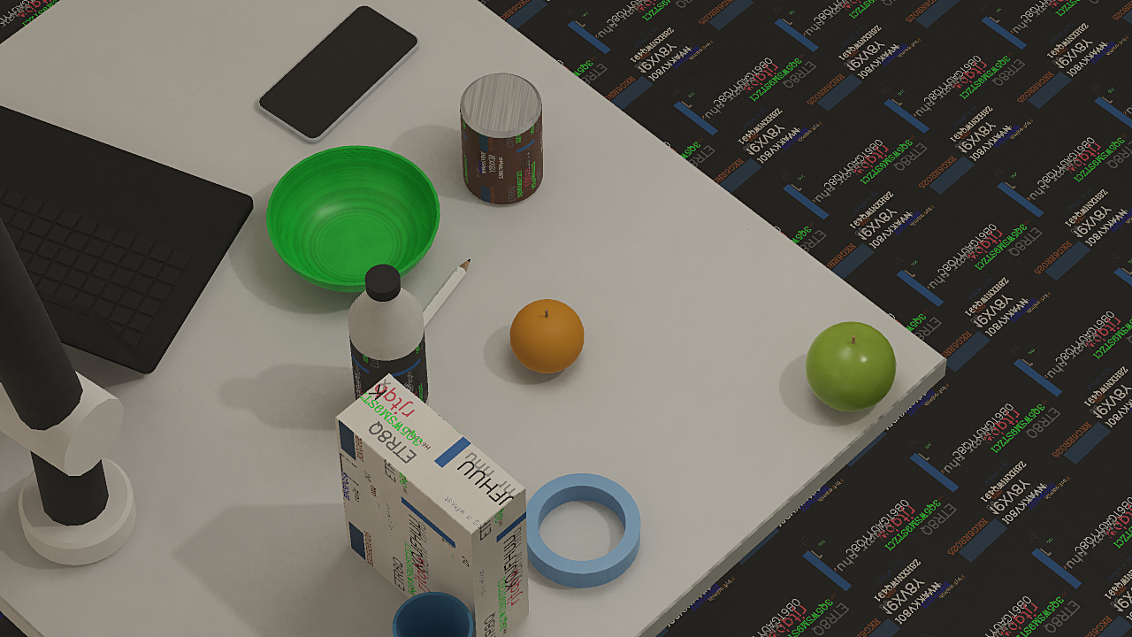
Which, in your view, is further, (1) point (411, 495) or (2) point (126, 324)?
(2) point (126, 324)

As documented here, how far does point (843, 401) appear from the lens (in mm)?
3240

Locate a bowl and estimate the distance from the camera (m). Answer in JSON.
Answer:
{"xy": [352, 216], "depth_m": 3.402}

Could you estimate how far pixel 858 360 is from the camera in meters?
3.227

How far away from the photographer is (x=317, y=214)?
3.397 m

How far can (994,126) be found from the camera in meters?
4.479

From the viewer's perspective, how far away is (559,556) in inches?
124.80

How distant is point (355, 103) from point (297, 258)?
19.1 cm

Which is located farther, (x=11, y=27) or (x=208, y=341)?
(x=11, y=27)

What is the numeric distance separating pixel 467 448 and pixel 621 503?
0.742 feet

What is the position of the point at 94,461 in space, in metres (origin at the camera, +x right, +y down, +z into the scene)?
(-0.394, 0.119, 3.094)

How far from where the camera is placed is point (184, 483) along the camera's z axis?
3243mm

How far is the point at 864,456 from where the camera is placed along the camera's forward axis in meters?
4.210

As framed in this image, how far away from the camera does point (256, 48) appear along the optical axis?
11.552ft

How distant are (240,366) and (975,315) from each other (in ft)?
4.157

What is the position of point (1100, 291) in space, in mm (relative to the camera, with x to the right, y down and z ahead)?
(626, -32, 4338)

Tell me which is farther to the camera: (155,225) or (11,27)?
(11,27)

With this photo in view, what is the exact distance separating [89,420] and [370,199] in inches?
18.00
